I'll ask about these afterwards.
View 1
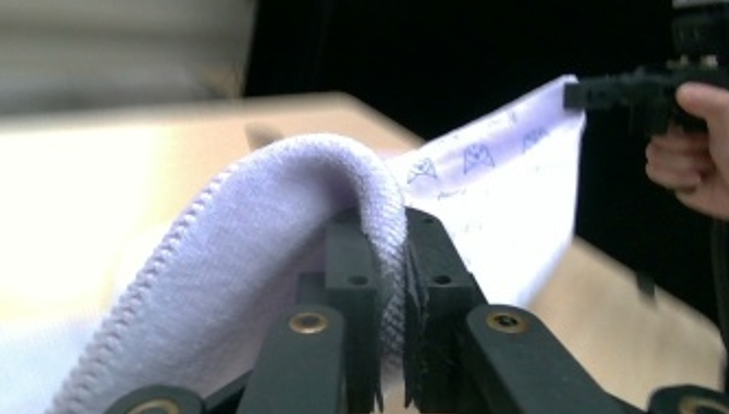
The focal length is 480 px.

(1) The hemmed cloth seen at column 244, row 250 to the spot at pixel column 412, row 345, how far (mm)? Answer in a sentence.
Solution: In the real scene, the hemmed cloth seen at column 244, row 250 and the spot at pixel column 412, row 345 are separated by 48mm, point to point.
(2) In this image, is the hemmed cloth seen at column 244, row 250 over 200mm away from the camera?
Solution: nope
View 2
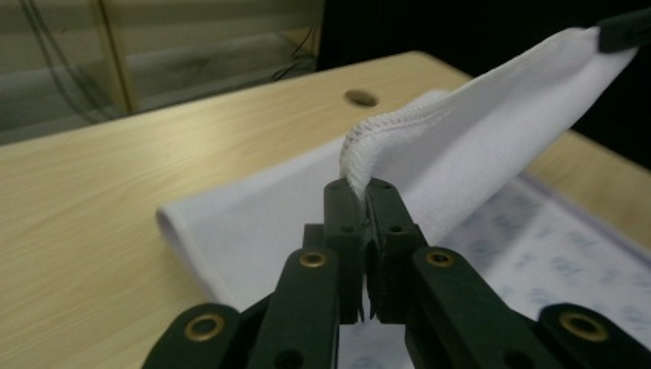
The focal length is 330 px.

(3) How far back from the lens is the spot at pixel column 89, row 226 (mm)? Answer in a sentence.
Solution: The spot at pixel column 89, row 226 sits 253mm from the camera.
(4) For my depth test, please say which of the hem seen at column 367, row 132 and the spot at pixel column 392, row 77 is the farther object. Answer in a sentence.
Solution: Between the hem seen at column 367, row 132 and the spot at pixel column 392, row 77, the more distant from the lens is the spot at pixel column 392, row 77.
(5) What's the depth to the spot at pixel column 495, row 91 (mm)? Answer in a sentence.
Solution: The camera is separated from the spot at pixel column 495, row 91 by 190mm.
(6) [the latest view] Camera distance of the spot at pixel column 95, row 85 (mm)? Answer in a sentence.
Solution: The distance between the lens and the spot at pixel column 95, row 85 is 1407mm.
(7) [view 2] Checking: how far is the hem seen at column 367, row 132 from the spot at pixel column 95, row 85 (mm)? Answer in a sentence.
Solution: The actual distance between the hem seen at column 367, row 132 and the spot at pixel column 95, row 85 is close to 1666mm.
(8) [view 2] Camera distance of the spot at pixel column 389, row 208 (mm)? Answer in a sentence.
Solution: The camera is separated from the spot at pixel column 389, row 208 by 89mm.
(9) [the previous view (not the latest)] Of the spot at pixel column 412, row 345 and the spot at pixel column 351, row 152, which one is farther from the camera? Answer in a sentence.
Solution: Of the spot at pixel column 351, row 152 and the spot at pixel column 412, row 345, the one with the larger depth is the spot at pixel column 351, row 152.
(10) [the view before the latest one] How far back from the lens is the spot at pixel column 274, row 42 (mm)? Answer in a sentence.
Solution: The spot at pixel column 274, row 42 appears at a camera distance of 1494mm.
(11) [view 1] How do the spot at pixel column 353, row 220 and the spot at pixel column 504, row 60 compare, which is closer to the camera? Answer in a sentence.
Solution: The nearer to the camera, of the spot at pixel column 353, row 220 and the spot at pixel column 504, row 60, is the spot at pixel column 353, row 220.
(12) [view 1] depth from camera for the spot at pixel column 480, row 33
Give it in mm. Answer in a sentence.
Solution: The z-distance from the camera to the spot at pixel column 480, row 33 is 1129mm.
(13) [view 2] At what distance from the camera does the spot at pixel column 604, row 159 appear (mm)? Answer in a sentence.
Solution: The photo places the spot at pixel column 604, row 159 at a depth of 473mm.
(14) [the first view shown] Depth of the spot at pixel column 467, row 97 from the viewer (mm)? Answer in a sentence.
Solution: From where the picture was taken, the spot at pixel column 467, row 97 is about 1179mm away.
